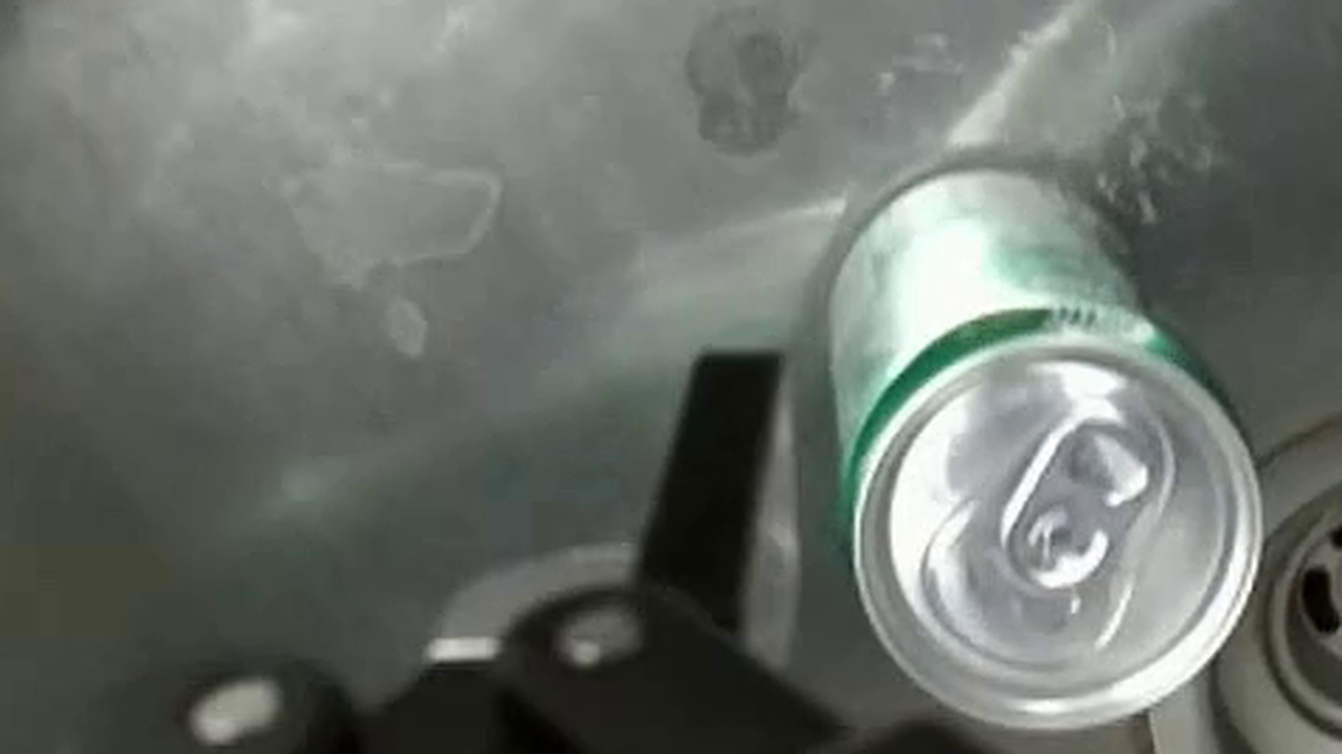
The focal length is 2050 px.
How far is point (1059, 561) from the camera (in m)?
0.24
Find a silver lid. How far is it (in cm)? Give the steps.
Pixel: (1056, 527)
Opposite edges: (1057, 336), (1057, 727)
Size in the image = 727 − 336 = 391 px
True size ≈ 4.6 cm
Distance = focal length × true size / size in the image = 2050 × 4.6 / 391 = 24.1 cm
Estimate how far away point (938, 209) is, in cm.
33.7
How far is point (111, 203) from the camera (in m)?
0.35
